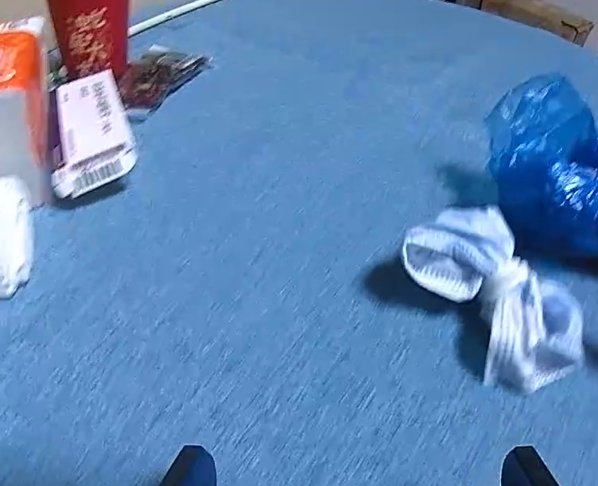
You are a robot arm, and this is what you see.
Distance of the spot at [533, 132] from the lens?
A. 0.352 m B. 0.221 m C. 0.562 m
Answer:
B
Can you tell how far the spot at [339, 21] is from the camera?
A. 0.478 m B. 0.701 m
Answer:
A
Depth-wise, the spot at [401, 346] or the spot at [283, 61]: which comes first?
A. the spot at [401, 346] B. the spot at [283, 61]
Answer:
A
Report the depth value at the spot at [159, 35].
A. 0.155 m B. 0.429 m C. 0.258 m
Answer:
B
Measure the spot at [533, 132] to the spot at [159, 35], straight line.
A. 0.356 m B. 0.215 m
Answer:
A
